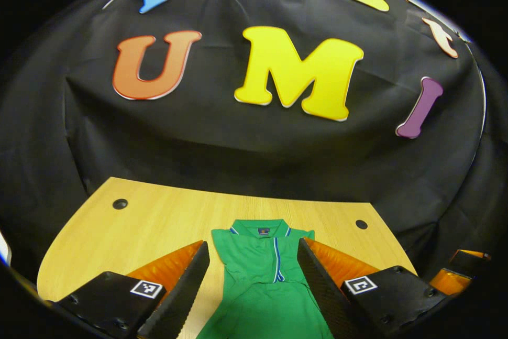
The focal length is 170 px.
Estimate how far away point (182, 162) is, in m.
0.457
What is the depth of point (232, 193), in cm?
53.6
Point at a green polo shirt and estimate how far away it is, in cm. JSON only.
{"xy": [270, 306], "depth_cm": 23.8}
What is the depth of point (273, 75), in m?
0.316
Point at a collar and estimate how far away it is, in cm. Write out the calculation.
Position in the image: (249, 227)
Endpoints: (230, 229), (290, 228)
Size in the image = √((290 - 230)² + (229 - 228)²) = 60 px
Physical size ≈ 16.2 cm
Distance = focal length × physical size / size in the image = 170 × 16.2 / 60 = 45.9 cm
